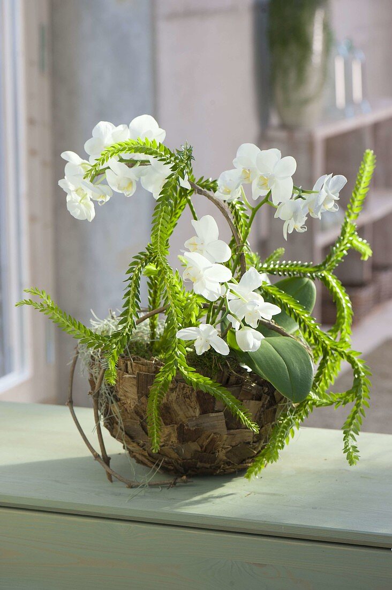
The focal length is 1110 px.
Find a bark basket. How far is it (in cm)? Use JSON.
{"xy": [190, 420], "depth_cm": 143.3}
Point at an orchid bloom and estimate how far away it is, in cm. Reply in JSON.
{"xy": [249, 300], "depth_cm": 135.8}
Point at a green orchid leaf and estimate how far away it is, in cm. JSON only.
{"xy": [283, 366], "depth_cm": 139.0}
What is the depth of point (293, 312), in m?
1.482
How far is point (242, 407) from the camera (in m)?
1.416
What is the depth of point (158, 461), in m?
1.498
